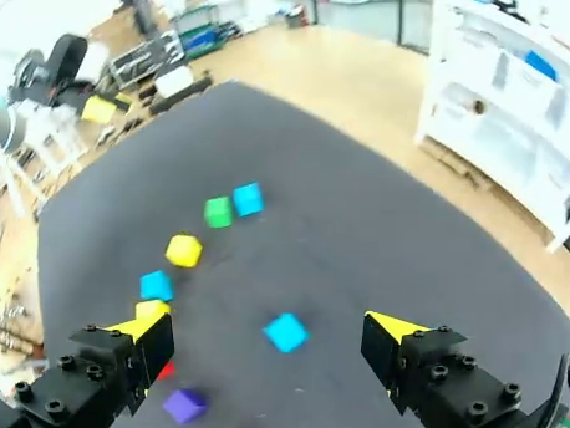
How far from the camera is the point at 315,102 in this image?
1919mm

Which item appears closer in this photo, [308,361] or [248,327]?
[308,361]

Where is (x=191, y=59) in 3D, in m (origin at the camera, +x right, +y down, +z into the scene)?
(-1.263, -2.144, 2.994)

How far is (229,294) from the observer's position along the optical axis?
12.42 inches

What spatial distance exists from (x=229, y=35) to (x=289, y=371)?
4037 mm

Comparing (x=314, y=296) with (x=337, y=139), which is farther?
(x=337, y=139)

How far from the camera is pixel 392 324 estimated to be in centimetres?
8.6

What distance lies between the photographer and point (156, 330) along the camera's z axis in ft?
0.293

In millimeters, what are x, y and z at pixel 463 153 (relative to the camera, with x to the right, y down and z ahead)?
(1027, -355, 1233)

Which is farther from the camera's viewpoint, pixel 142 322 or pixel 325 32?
pixel 325 32

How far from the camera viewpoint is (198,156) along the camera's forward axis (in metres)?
0.490

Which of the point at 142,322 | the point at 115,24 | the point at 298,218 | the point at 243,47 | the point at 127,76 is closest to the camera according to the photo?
the point at 142,322

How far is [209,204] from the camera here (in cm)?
37.0

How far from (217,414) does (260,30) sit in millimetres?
4637

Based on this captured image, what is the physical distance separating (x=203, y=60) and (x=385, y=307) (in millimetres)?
3641

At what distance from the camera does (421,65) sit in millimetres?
2273

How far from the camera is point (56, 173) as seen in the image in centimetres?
210.9

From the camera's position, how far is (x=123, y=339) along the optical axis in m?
0.069

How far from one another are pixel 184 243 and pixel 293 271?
0.149m

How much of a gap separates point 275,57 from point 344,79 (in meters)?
0.964

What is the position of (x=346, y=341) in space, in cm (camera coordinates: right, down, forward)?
(7.0, 14.2, 26.4)

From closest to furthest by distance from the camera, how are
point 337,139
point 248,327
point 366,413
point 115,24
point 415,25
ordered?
point 366,413 → point 248,327 → point 337,139 → point 115,24 → point 415,25

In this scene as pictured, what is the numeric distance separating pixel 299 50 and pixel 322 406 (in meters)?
3.268
